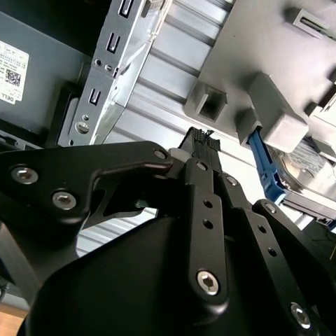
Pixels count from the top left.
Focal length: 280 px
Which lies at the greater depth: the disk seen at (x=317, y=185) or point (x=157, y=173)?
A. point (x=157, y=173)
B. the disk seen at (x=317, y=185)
B

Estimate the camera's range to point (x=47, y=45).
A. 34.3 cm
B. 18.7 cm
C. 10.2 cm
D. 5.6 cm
B

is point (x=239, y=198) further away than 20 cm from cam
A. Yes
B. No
B

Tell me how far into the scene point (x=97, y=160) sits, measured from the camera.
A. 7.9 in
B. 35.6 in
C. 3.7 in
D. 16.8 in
C

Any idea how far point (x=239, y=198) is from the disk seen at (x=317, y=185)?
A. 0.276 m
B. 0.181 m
B

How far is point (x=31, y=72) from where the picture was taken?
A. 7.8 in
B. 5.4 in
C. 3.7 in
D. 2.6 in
A

